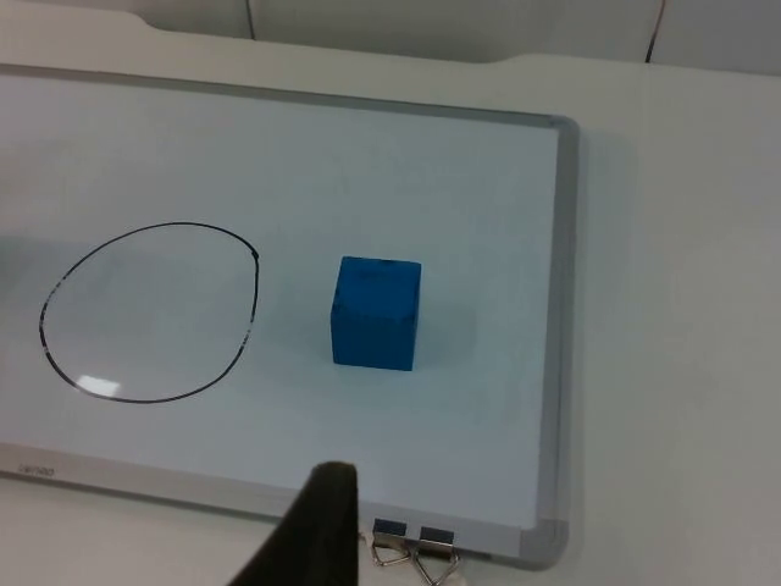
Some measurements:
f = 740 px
- Tell me how wide the blue cube @ (378, 292) is. Report lengths in centimeters. Roughly is fine.
- 5cm.
- The blue cube @ (378, 292) — depth (centimeters)? Roughly is fine.
- 44cm.
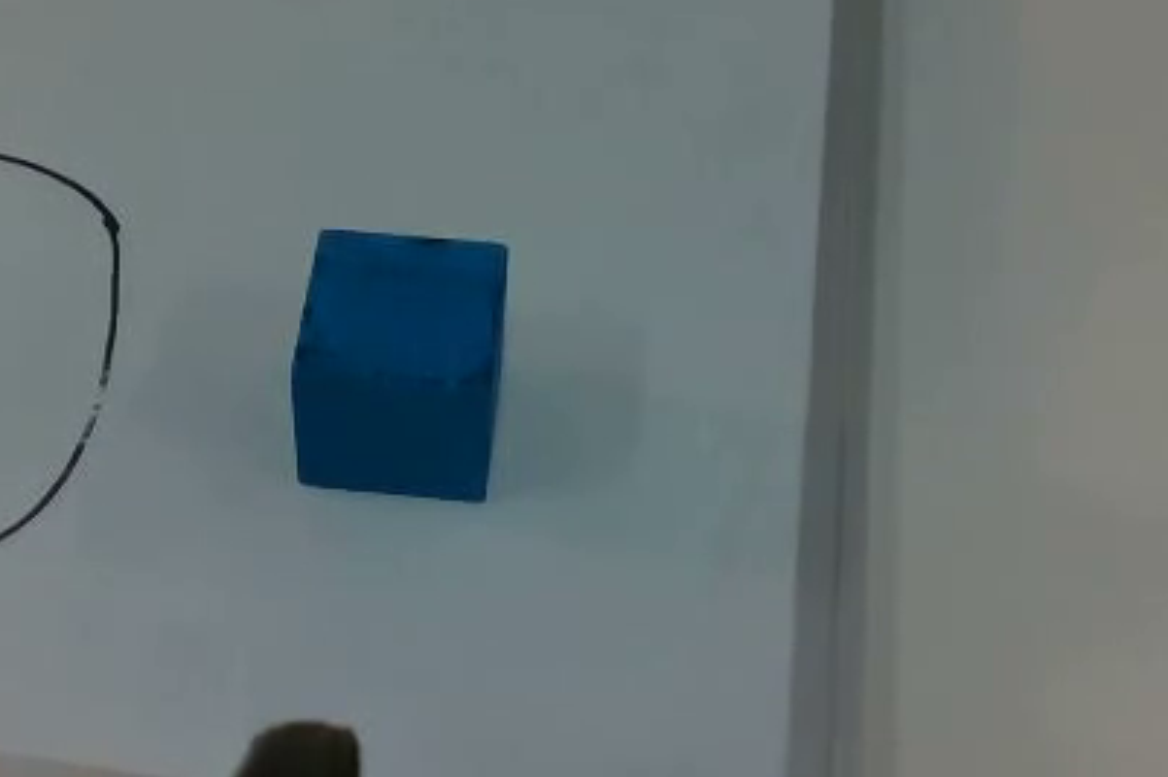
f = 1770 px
- The black drawn circle @ (112, 231) — depth (centimeters)? Roughly is fine.
- 54cm.
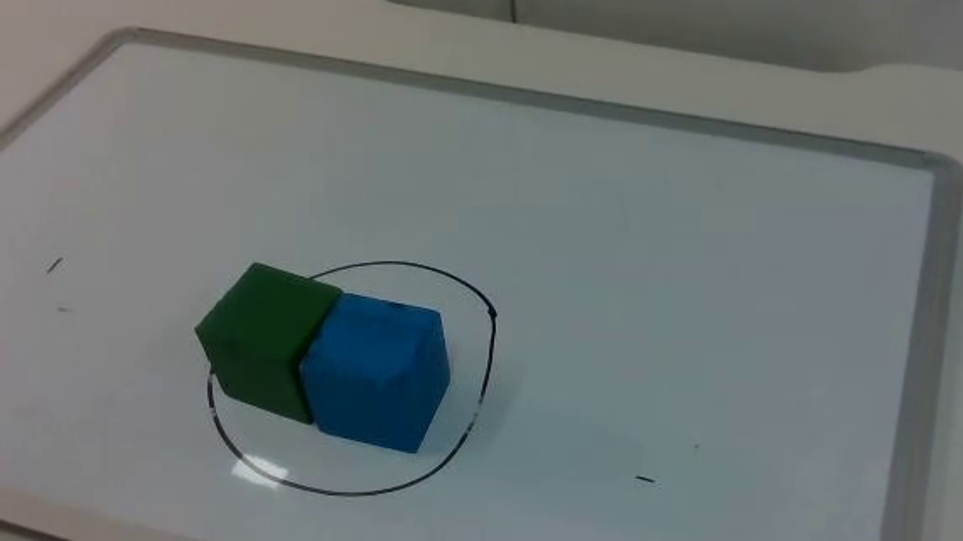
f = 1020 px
- The green cube @ (257, 334) — depth (centimeters)? Roughly is fine.
- 47cm.
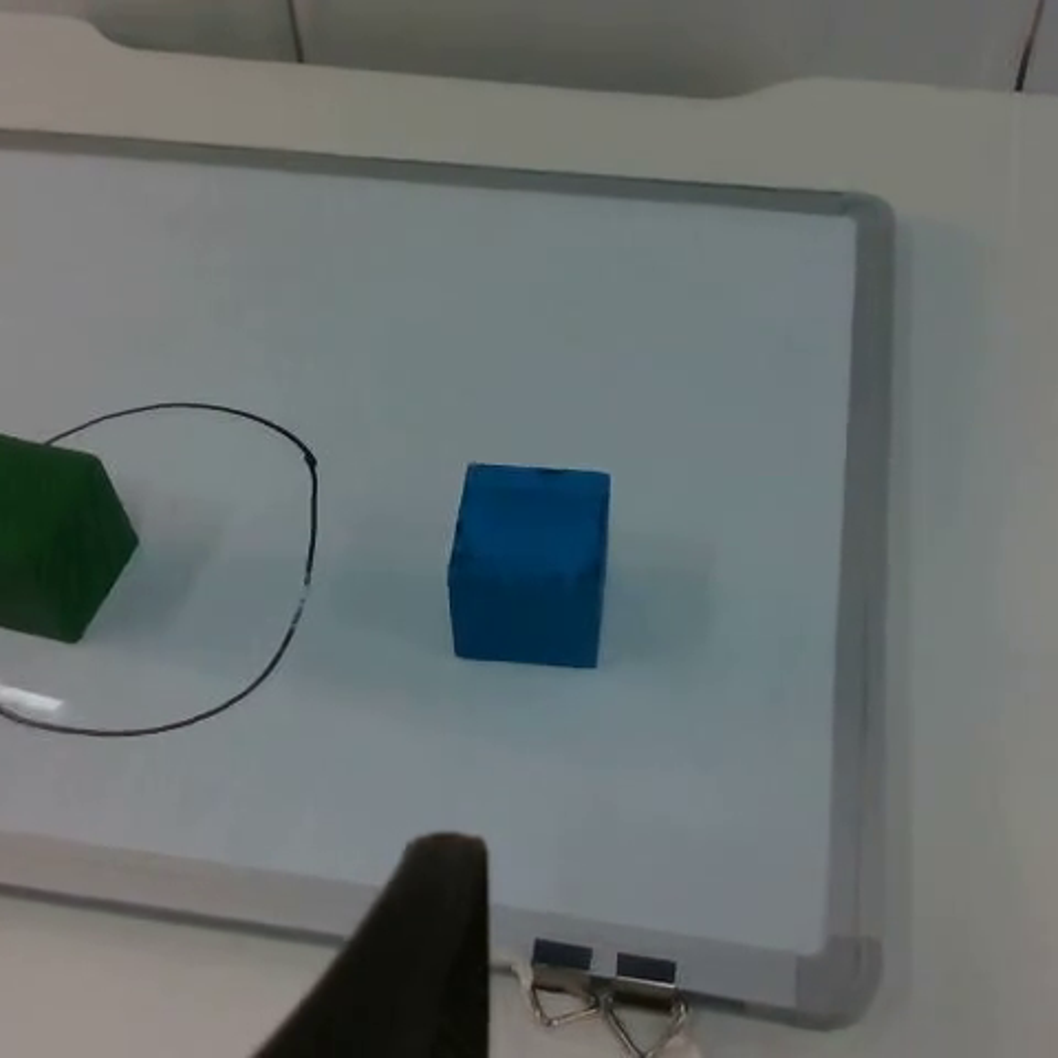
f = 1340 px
- The blue cube @ (534, 523) — depth (centimeters)? Roughly is fine.
- 45cm.
